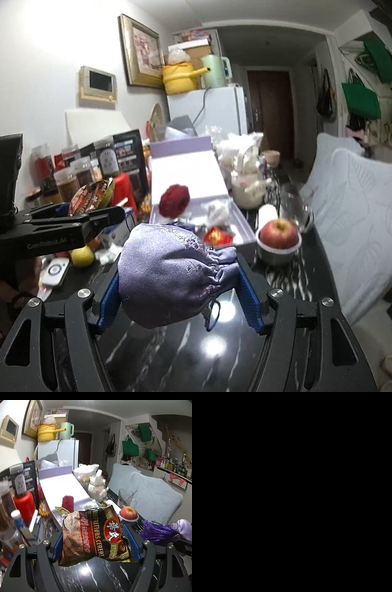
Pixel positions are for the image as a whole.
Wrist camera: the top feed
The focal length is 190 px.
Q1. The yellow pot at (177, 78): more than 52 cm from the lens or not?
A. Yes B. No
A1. A

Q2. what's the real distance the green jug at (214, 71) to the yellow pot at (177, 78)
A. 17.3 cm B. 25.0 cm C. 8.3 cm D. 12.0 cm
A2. B

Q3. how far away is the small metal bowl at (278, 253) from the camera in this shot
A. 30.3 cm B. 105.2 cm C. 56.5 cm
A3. A

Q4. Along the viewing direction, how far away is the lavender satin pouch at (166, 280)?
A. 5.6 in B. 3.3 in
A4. B

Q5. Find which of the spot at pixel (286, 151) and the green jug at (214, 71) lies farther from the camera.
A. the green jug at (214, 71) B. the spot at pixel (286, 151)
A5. B

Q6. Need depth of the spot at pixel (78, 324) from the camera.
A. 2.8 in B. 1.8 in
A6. B

